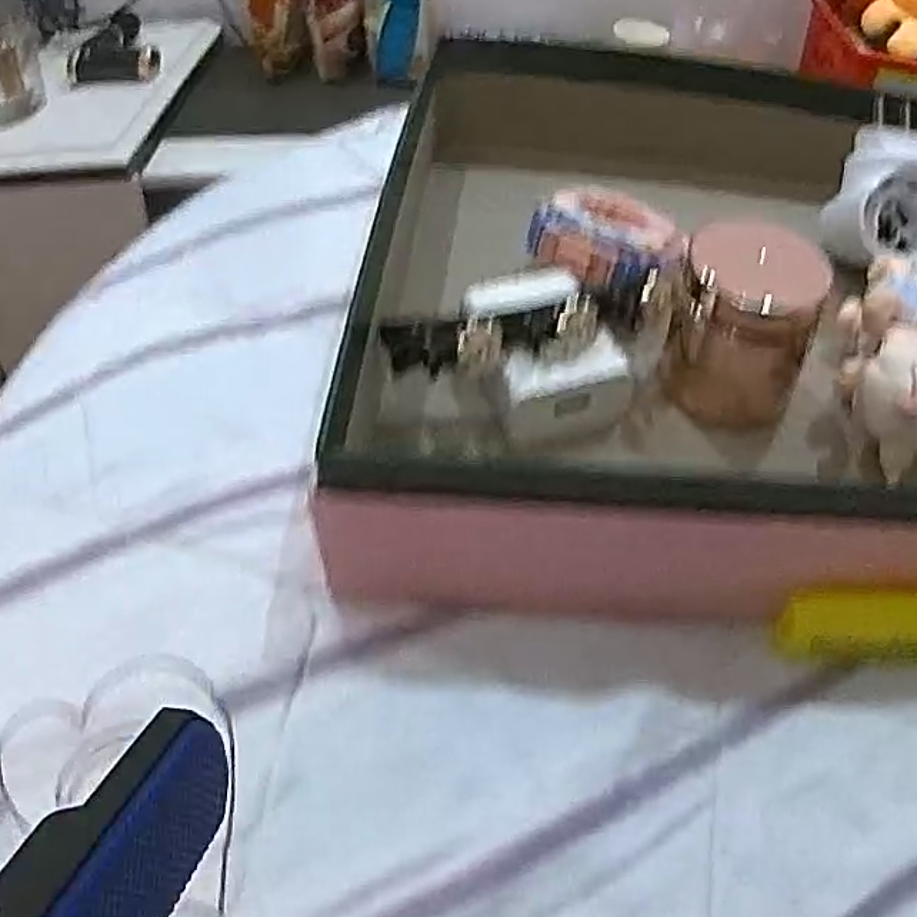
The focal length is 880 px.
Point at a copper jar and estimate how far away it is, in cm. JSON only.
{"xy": [757, 284], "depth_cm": 25.2}
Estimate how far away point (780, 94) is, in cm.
36.1
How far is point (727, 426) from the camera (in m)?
0.285
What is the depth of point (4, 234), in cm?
89.1
